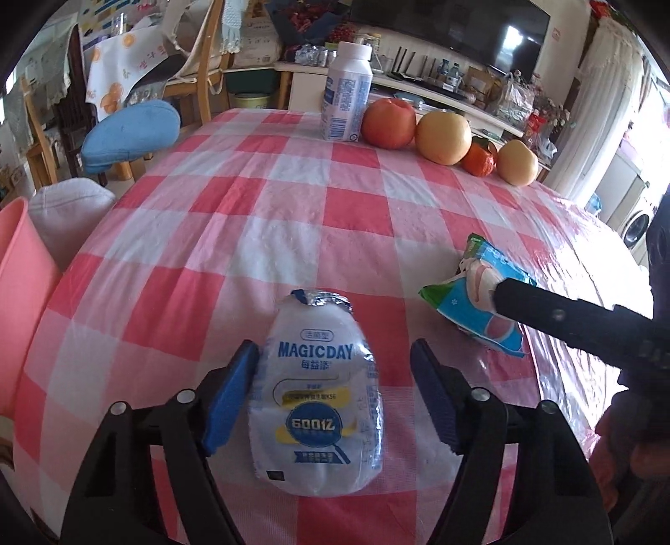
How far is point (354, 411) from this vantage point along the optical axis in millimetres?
84

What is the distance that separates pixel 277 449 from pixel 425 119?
1.204 ft

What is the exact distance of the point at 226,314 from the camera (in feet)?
0.436

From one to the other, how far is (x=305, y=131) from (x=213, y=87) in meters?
1.253

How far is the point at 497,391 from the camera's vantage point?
127 millimetres

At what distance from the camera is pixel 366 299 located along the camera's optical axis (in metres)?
0.155

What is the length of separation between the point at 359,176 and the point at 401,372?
196 mm

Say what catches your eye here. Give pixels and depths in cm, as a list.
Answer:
- small crushed white drink bottle (317, 402): 8.5 cm

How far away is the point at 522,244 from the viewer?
235 millimetres

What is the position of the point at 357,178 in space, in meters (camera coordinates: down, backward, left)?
(-0.099, -0.245, -0.021)

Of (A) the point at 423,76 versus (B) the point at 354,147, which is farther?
(A) the point at 423,76

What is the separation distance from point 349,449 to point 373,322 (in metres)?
0.080

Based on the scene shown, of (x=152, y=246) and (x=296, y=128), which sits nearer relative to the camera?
(x=152, y=246)

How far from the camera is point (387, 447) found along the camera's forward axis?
0.103m

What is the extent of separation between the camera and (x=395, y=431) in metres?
0.108

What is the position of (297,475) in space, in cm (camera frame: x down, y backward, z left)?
(7.0, -7.0, 1.4)

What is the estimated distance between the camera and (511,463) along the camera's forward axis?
0.315ft

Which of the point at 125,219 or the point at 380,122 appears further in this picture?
the point at 380,122
